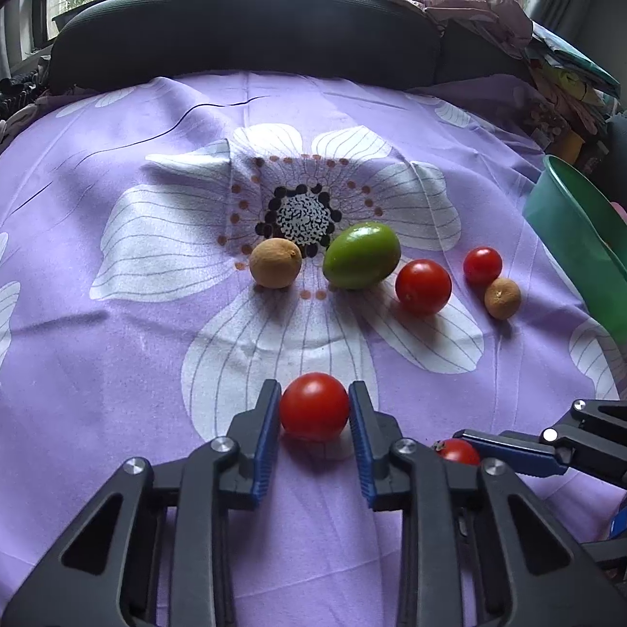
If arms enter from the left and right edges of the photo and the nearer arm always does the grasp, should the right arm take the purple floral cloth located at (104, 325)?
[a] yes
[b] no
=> [b]
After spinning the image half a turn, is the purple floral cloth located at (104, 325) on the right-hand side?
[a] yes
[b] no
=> [a]
